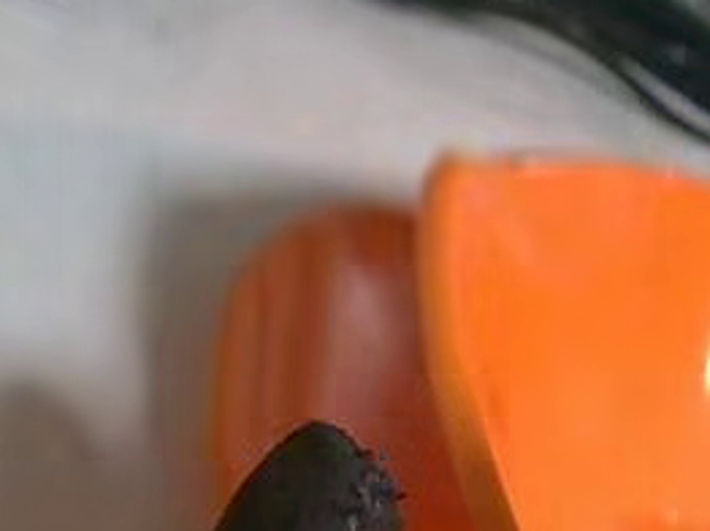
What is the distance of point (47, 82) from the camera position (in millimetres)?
263

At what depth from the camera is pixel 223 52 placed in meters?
0.311

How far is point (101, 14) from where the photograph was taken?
0.297 metres

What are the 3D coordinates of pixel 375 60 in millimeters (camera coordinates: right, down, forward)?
(7, -62, 352)

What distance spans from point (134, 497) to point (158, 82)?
0.134 meters

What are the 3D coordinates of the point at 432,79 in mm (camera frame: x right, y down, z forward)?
(26, -59, 363)

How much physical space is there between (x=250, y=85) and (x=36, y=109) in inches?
2.70

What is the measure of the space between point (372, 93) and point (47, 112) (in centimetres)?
11.0

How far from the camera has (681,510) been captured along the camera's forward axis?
226 mm

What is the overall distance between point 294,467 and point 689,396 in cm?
16.0

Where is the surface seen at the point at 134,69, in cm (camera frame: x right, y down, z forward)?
(-5.3, -4.7, 28.5)

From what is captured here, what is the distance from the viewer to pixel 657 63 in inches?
18.09

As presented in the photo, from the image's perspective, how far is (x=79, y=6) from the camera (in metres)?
0.295

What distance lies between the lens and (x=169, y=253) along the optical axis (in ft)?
0.767

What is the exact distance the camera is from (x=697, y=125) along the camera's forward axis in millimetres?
449

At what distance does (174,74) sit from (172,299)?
0.089 meters

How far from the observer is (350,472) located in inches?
3.46
